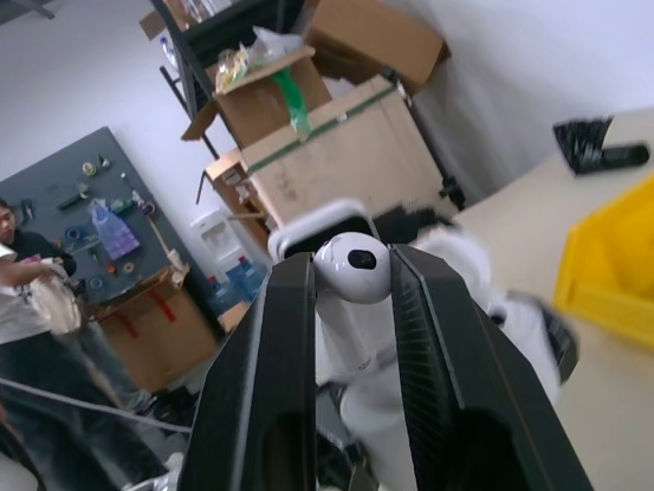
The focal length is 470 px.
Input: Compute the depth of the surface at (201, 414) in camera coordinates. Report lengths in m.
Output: 0.062 m.
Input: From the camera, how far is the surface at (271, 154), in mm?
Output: 1012 mm.
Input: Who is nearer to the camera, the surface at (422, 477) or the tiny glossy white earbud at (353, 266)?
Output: The surface at (422, 477).
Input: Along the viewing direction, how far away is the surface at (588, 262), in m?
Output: 0.367 m.
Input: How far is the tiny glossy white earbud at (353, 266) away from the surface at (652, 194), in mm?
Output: 385 mm.
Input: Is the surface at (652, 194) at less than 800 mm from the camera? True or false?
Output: True.
